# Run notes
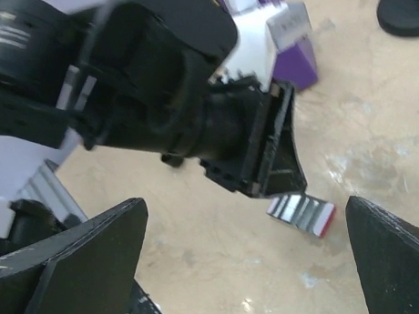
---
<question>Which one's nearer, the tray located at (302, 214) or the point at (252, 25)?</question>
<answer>point at (252, 25)</answer>
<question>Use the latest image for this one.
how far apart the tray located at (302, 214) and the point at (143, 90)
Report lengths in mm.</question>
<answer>249</answer>
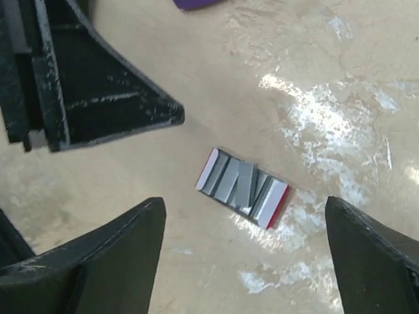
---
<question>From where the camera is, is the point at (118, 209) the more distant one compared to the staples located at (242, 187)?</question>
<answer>yes</answer>
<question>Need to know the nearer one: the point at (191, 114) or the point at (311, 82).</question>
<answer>point at (311, 82)</answer>
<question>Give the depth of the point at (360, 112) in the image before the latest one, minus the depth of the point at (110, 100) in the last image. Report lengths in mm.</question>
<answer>204</answer>
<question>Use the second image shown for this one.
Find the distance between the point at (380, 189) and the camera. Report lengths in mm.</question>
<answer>240</answer>
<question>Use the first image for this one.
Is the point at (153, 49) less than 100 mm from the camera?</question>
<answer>no</answer>
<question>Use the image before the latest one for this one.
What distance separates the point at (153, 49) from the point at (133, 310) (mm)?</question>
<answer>372</answer>
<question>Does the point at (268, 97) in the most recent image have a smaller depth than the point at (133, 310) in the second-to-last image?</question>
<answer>yes</answer>
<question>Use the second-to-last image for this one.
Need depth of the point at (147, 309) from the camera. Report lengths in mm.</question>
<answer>448</answer>
